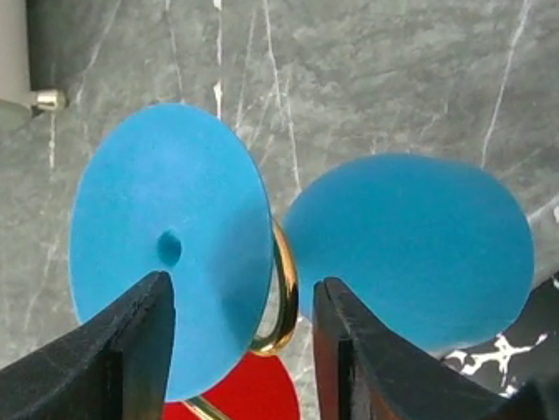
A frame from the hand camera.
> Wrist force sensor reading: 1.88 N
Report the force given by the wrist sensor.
The wrist force sensor reads 1.88 N.
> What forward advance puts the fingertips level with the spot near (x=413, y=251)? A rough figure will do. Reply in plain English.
In the pointing direction, the distance still to close between the jaws and the spot near (x=413, y=251) is 4 centimetres.
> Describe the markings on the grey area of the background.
It has thin, pale, irregular veins running across it.
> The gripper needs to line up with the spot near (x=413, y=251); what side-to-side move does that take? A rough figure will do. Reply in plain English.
Centering the tool tip on the spot near (x=413, y=251) calls for a sideways translation of 5 centimetres right.
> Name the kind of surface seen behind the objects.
A grey marble-look surface
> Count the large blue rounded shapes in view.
There are two large blue rounded shapes.
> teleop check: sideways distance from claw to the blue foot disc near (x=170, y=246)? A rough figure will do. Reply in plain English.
Lining my fingers up with the blue foot disc near (x=170, y=246) takes a sideways move of 2 centimetres left.
